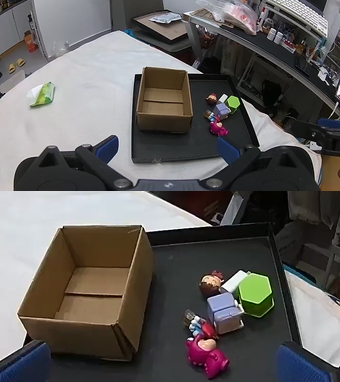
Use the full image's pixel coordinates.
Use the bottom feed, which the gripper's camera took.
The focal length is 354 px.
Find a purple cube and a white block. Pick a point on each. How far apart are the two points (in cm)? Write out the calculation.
Purple cube: pixel (223, 309), depth ≈ 49.1 cm
White block: pixel (234, 281), depth ≈ 53.4 cm
Difference in the image plane ≈ 4.4 cm
Depth difference = 53.4 − 49.1 = 4.3 cm
Total distance = √(difference in the image plane² + depth difference²) = √(4.4² + 4.3²) = 6.2 cm
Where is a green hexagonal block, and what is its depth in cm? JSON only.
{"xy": [255, 294], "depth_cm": 49.0}
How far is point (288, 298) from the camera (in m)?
0.509
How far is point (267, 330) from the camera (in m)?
0.498
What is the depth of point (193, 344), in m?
0.468
